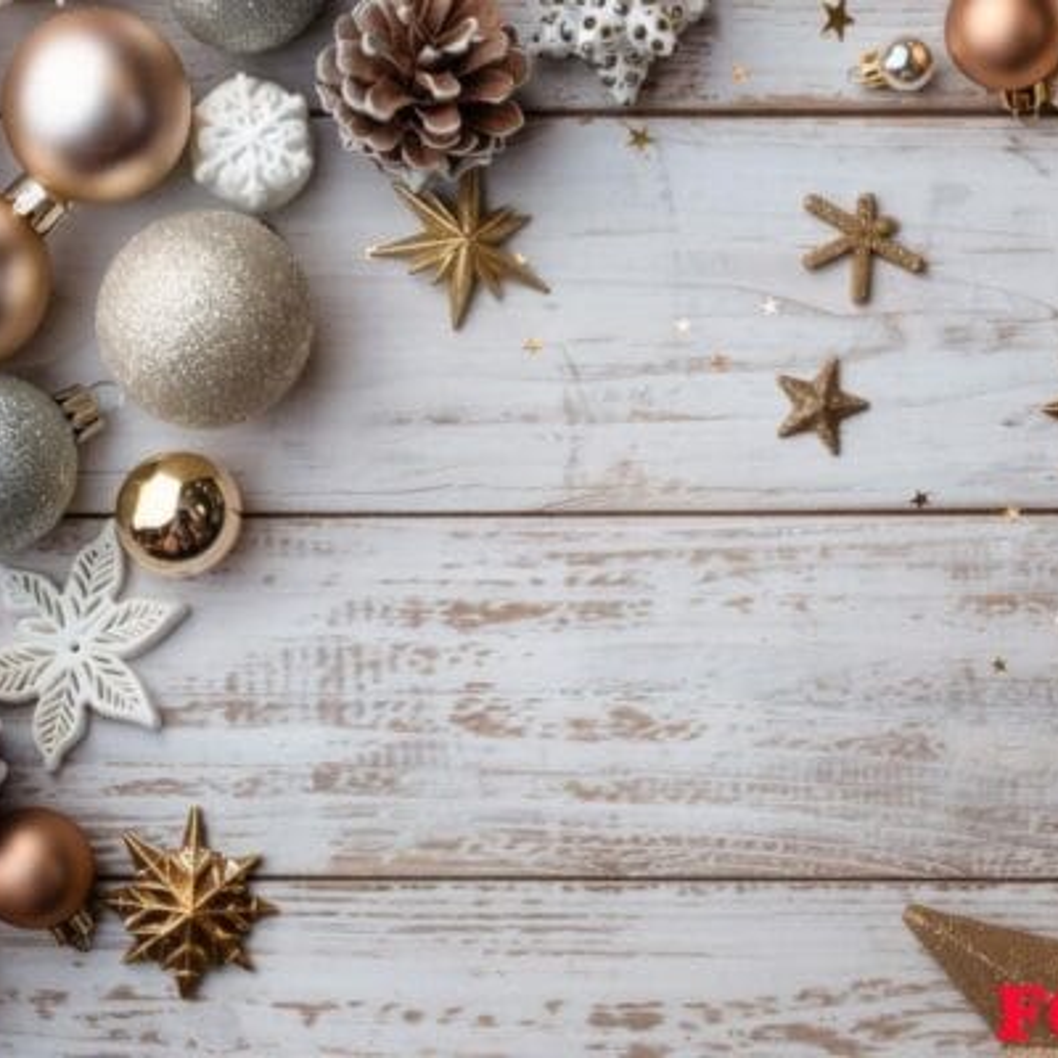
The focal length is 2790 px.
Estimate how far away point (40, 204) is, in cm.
77.8
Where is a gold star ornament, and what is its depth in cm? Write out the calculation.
Position in the image: (189, 905)
Edge pixels: (191, 810), (191, 998)
Size in the image = 998 - 810 = 188 px
Real size ≈ 5.3 cm
Depth = focal length · real size / size in the image = 2790 · 5.3 / 188 = 78.7 cm
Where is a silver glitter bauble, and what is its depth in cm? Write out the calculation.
Position in the image: (204, 318)
Edge pixels: (197, 424), (212, 210)
Size in the image = √((212 - 197)² + (424 - 210)²) = 215 px
Real size ≈ 5.8 cm
Depth = focal length · real size / size in the image = 2790 · 5.8 / 215 = 75.3 cm
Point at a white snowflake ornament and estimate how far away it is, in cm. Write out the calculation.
Position in the image: (75, 649)
Edge pixels: (40, 755), (115, 530)
Size in the image = √((115 - 40)² + (755 - 530)²) = 237 px
Real size ≈ 6.8 cm
Depth = focal length · real size / size in the image = 2790 · 6.8 / 237 = 80.1 cm
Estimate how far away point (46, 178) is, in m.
0.768
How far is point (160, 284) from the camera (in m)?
0.755
